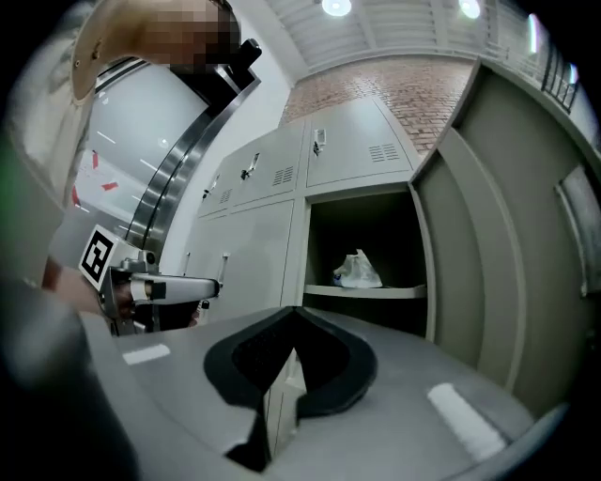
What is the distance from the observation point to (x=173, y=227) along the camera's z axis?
21.13 inches

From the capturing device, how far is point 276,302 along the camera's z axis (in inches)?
11.24

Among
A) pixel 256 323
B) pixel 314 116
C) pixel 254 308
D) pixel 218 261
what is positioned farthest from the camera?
pixel 314 116

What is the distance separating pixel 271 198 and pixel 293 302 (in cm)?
29.0

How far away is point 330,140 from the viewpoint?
0.39m

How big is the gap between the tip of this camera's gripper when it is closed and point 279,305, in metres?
0.20

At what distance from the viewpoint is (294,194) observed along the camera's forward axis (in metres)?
0.37

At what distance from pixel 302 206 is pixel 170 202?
64.6 centimetres

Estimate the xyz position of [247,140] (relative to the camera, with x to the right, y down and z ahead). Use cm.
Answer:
(-44.1, -81.4, 100.3)

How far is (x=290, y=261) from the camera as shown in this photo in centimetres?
30.7

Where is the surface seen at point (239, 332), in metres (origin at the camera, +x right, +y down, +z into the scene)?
(-0.031, 0.048, 0.061)

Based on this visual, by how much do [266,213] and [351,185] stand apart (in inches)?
9.39

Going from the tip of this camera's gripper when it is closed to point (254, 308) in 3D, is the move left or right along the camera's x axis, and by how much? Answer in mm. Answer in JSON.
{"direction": "left", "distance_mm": 102}

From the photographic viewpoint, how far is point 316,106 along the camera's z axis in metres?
1.30

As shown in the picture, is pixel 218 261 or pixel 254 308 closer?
pixel 254 308

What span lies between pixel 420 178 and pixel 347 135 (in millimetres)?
263

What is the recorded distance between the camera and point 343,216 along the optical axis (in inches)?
15.93

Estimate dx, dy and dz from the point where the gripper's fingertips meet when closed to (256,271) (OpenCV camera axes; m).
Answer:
(-0.101, 0.028, 0.232)

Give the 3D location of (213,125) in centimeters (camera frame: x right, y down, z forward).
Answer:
(-57.8, -75.2, 70.8)

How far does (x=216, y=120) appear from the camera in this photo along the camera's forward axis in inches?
28.39

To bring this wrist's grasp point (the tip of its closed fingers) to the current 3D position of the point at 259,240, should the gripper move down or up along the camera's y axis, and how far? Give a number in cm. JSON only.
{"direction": "up", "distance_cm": 4.6}

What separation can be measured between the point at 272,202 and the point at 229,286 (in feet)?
0.88

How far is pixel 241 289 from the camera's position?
33.8 centimetres

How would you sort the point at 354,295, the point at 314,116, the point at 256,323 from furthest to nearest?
the point at 314,116
the point at 354,295
the point at 256,323

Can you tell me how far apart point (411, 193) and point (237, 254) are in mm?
457

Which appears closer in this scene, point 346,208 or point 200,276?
point 346,208

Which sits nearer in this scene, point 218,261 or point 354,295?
point 354,295
